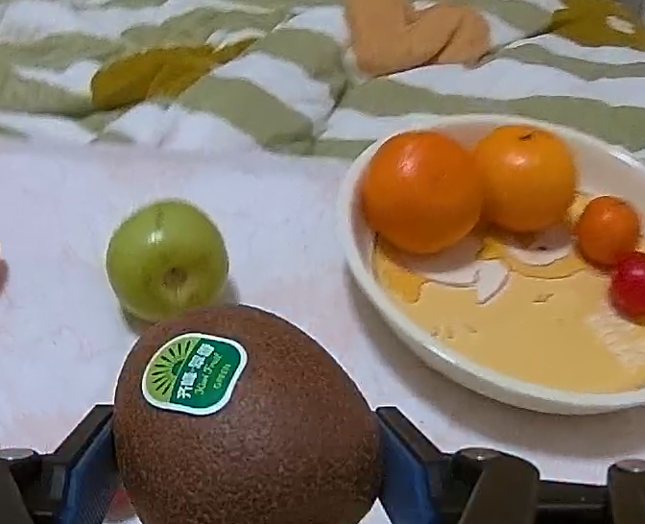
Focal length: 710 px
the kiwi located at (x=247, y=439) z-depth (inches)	4.5
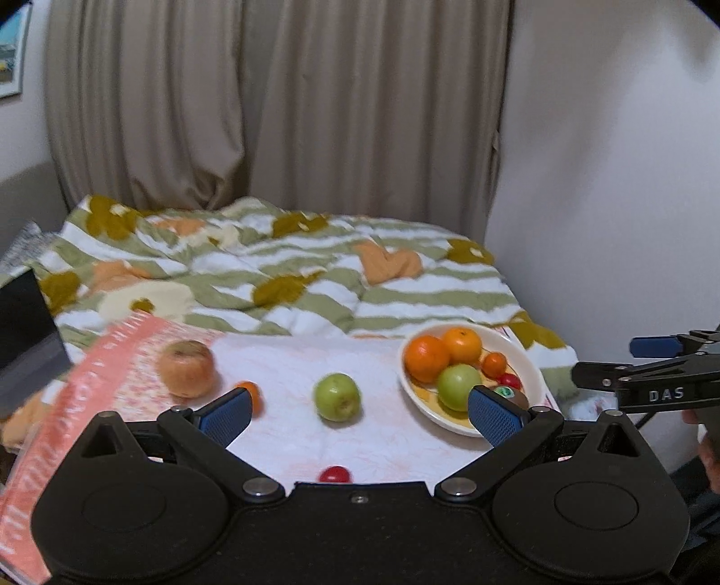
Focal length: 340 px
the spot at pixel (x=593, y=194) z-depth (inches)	29.7
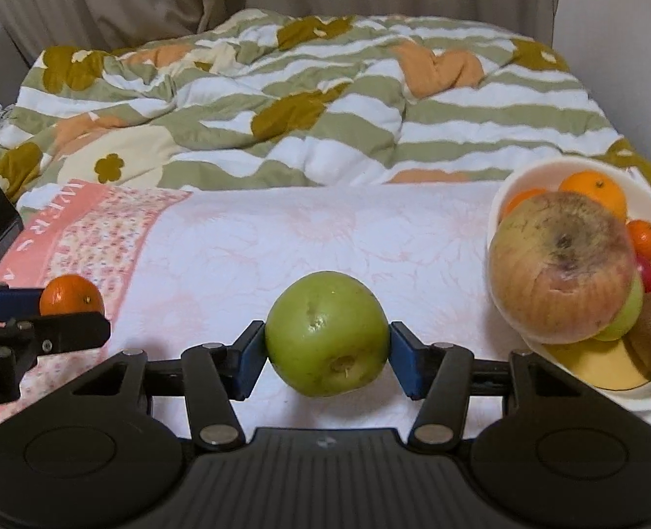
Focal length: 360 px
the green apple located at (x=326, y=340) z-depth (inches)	4.7
